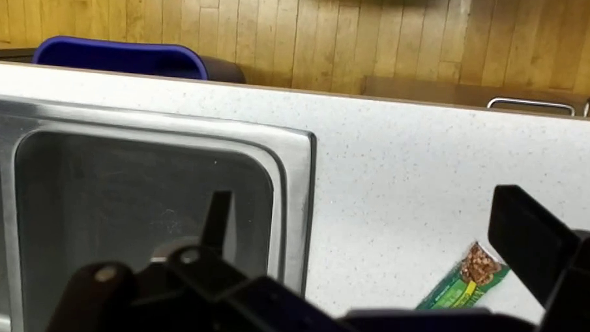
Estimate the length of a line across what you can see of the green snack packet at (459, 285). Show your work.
True size: about 4.2 cm
Edge pixels: (447, 274), (476, 300)
Apparent size = sqrt((476 - 447)^2 + (300 - 274)^2) = 39 px
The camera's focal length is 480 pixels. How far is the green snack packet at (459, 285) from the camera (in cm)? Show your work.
Distance from the camera = focal length * true size / apparent size = 480 * 4.2 / 39 = 51.7 cm
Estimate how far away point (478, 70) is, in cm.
131.8
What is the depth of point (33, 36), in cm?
154.6
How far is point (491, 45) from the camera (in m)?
1.296
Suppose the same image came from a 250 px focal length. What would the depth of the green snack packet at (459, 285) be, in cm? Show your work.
Distance from the camera = focal length * true size / apparent size = 250 * 4.2 / 39 = 26.9 cm
